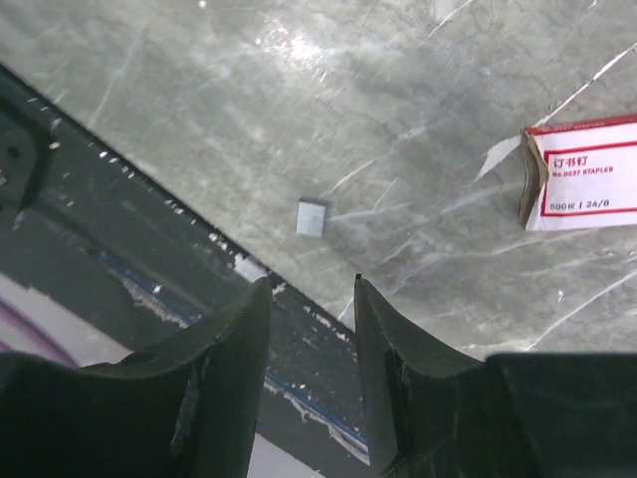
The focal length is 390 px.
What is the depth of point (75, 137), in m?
0.185
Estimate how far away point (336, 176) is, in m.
0.170
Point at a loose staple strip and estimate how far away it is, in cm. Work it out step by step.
Location: (312, 217)
Opposite edges: (298, 216), (325, 219)
Span in the image = √((325 − 298)² + (219 − 216)²) = 27 px
Real span ≈ 1.2 cm
Depth = focal length × real span / span in the image = 390 × 1.2 / 27 = 17.3 cm
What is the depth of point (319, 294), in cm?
20.5
